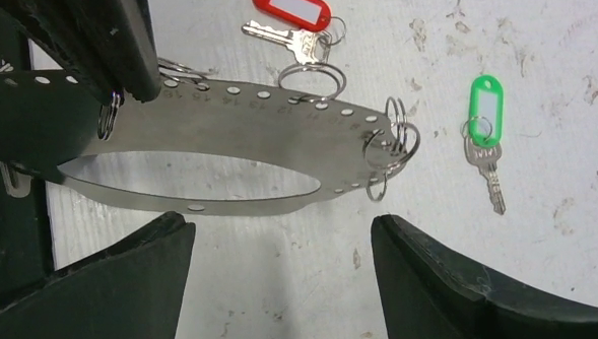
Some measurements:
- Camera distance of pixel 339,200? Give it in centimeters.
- Depth: 25 cm.
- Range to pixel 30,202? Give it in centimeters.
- It's about 22 cm away.
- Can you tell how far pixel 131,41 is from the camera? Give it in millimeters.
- Pixel 131,41 sits about 96 mm away.
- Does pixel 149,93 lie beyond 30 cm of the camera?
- nope
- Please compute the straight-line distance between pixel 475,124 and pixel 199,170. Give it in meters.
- ~0.17 m
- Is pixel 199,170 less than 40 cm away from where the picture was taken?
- yep
